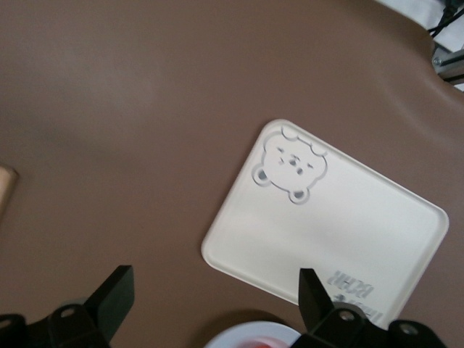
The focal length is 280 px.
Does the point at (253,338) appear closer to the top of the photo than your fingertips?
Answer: no
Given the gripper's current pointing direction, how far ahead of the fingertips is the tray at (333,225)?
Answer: roughly 0.310 m
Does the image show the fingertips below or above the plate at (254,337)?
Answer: above
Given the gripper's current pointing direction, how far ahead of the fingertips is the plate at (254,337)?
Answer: roughly 0.286 m
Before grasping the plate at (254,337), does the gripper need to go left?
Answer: no
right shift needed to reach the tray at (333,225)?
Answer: yes
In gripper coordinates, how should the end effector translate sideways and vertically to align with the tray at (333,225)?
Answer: 0.179 m right, 0.048 m down
